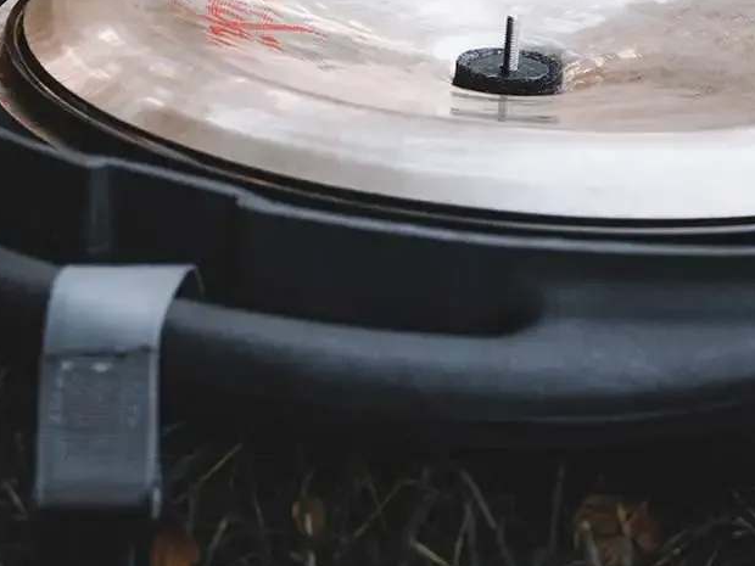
Measure longest side of the black felt washer at column 513, row 82.
A. 23.0cm
B. 11.1cm
C. 47.7cm
D. 5.3cm
Answer: D.
Edge to edge, how wide is the gray nylon strap at column 104, row 386?
A. 3.0cm
B. 4.2cm
Answer: B.
Need the farther of the black felt washer at column 513, row 82 and the gray nylon strap at column 104, row 386 from the camera.
A. the black felt washer
B. the gray nylon strap
Answer: A.
